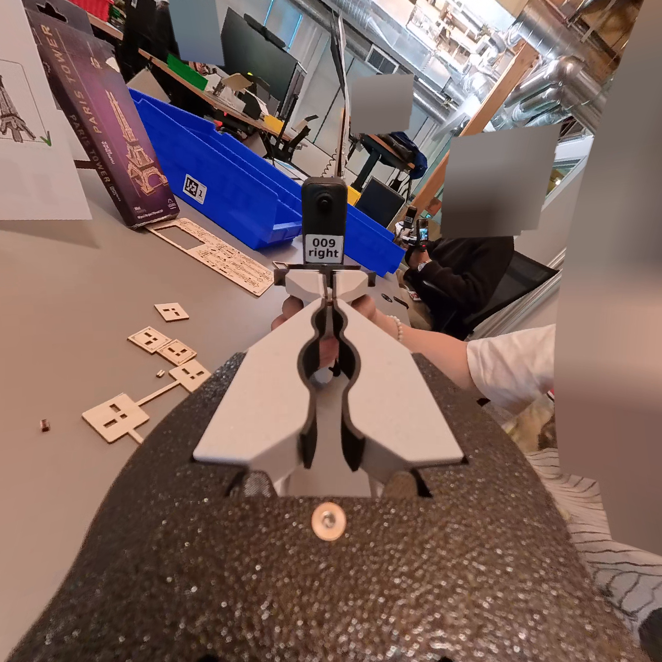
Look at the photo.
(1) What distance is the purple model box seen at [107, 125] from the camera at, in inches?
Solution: 12.0 inches.
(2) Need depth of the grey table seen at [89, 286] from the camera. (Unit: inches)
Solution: 9.5 inches.
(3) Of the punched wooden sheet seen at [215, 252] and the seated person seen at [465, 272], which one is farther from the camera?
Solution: The seated person.
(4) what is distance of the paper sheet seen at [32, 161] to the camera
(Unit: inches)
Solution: 8.9 inches.
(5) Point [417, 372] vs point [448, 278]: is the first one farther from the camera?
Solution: No.
